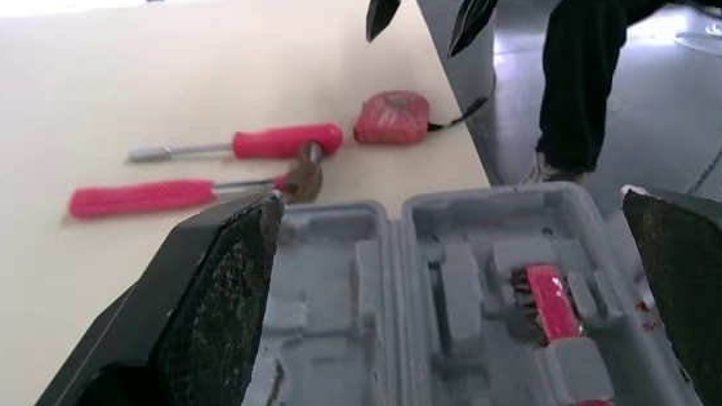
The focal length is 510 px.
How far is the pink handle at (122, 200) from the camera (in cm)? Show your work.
Real size ~ 10.6 cm
Endpoints: (68, 205), (213, 192)
Size in pixels = sqrt((213 - 68)**2 + (205 - 192)**2) = 146 px
Distance from the camera = focal length * real size / size in pixels = 510 * 10.6 / 146 = 37.0 cm
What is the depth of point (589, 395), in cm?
21.5
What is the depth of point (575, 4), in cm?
113.2
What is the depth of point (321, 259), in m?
0.297
